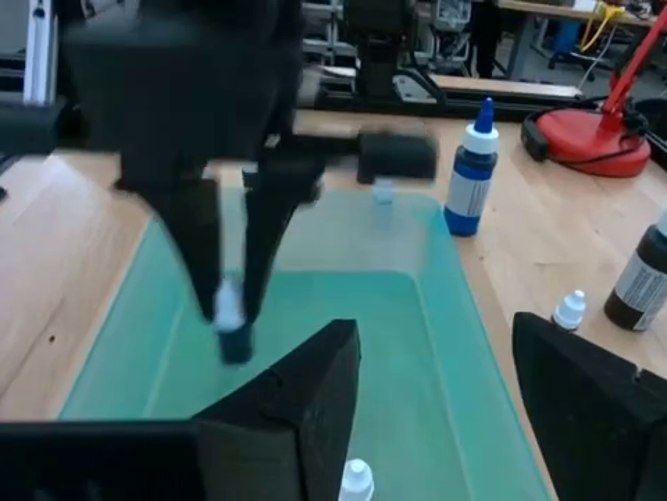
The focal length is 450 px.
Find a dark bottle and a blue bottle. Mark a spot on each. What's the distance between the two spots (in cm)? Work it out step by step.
Dark bottle: pixel (656, 265), depth ≈ 29.3 cm
Blue bottle: pixel (471, 176), depth ≈ 36.1 cm
Offset in the image plane ≈ 13.0 cm
Depth offset = 36.1 - 29.3 = 6.8 cm
Straight-line distance = √(offset in the image plane² + depth offset²) = √(13.0² + 6.8²) = 14.7 cm
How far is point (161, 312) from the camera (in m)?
0.271
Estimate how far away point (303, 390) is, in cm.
6.7
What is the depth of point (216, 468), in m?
0.038
